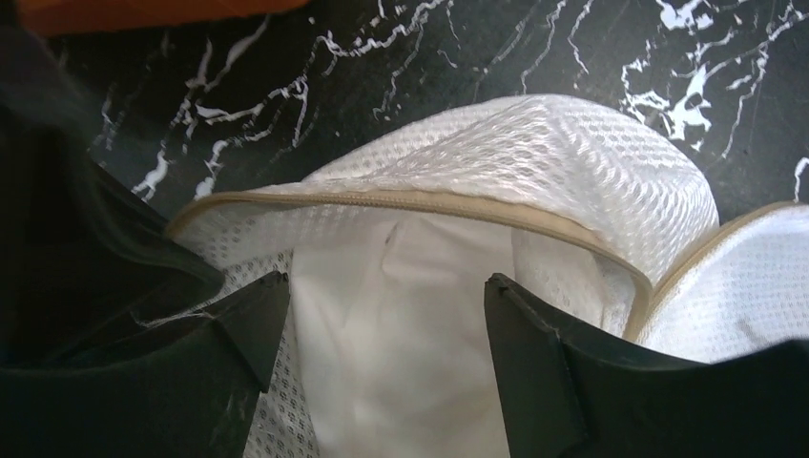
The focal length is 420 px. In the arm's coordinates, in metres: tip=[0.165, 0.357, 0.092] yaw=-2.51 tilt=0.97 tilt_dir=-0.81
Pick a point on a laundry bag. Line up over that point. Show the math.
Laundry bag: at (428, 228)
Spot straight below the gripper: (403, 279)
Gap right in the image ~ 0.012 m
Gap up in the image ~ 0.022 m
Image right, in the arm's axes = (cos(yaw), sin(yaw)) = (cos(-2.51), sin(-2.51)) = (-0.807, -0.590)
Image up, in the arm's axes = (-sin(yaw), cos(yaw)) = (0.590, -0.807)
Move = gap right * image right + gap up * image up = 0.012 * (-0.807, -0.590) + 0.022 * (0.590, -0.807) = (0.003, -0.025) m
Goal = tip + move = (0.165, 0.357) + (0.003, -0.025) = (0.168, 0.332) m
Distance to move = sqrt(0.003**2 + (-0.025)**2) = 0.025 m
Already lined up (within 0.02 m)? 0.025 >= 0.02, so no
